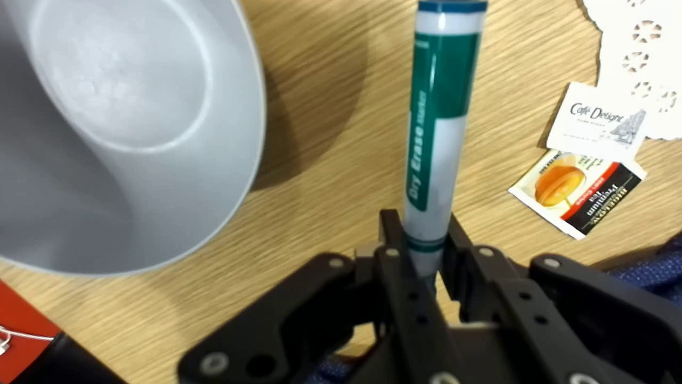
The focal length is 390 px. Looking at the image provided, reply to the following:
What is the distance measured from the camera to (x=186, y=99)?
0.704 feet

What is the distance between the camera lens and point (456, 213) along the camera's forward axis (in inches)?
10.04

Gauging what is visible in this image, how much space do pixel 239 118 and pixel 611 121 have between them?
0.688 ft

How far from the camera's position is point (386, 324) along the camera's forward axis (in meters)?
0.101

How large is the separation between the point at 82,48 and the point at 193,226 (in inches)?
4.35

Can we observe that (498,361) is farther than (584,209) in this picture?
No

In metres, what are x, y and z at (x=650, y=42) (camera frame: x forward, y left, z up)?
(0.210, -0.164, 0.081)

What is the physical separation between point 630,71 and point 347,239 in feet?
0.625

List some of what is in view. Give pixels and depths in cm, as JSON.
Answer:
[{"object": "tea packet", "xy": [575, 192], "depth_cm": 24.7}, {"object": "desk", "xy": [319, 223], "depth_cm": 25.7}, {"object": "marker", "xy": [437, 133], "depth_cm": 11.4}]

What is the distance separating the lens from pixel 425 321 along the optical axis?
8.8 cm

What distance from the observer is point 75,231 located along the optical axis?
198 millimetres

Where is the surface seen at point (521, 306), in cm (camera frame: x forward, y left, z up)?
(9.3, -4.2, -2.7)

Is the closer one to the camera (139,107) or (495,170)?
(139,107)

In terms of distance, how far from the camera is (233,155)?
19.5 cm

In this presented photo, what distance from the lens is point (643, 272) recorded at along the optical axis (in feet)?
0.858

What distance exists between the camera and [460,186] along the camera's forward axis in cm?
24.7

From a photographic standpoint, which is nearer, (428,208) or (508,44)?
(428,208)

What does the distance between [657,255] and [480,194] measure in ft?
0.443
